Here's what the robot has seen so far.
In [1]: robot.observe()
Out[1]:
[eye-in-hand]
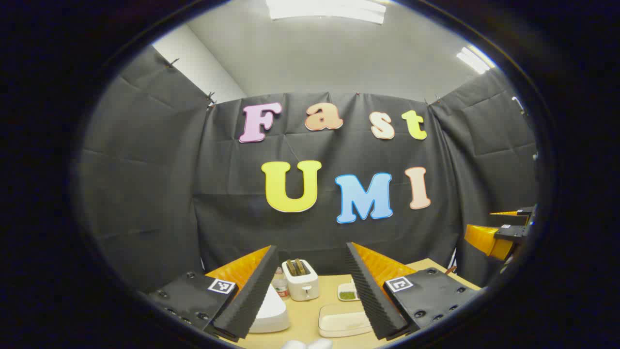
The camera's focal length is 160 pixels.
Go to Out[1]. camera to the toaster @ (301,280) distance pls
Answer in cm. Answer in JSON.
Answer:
{"value_cm": 53.7}
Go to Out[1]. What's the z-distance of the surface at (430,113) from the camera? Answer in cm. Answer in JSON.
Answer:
{"value_cm": 101.0}
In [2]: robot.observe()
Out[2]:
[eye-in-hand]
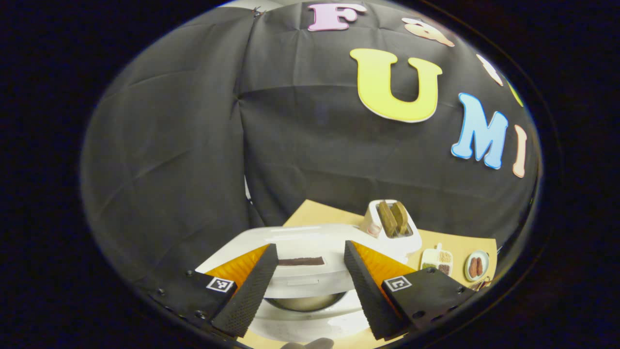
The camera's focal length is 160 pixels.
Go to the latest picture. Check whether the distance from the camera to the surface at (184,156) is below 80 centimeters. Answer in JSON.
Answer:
{"value": true}
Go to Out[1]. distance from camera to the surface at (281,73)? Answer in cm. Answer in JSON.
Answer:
{"value_cm": 203.4}
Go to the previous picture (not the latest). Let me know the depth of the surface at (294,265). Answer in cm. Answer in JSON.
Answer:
{"value_cm": 67.6}
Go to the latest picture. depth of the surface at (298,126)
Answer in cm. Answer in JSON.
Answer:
{"value_cm": 64.0}
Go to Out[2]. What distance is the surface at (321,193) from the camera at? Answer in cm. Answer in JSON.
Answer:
{"value_cm": 76.7}
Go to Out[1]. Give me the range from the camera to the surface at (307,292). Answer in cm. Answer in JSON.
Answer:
{"value_cm": 50.6}
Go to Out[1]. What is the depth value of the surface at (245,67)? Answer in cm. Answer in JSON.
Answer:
{"value_cm": 178.4}
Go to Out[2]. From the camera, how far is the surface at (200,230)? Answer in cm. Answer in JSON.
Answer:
{"value_cm": 61.3}
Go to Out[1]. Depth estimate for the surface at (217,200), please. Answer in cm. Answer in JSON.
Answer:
{"value_cm": 91.8}
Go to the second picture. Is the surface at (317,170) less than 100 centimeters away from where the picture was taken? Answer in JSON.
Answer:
{"value": true}
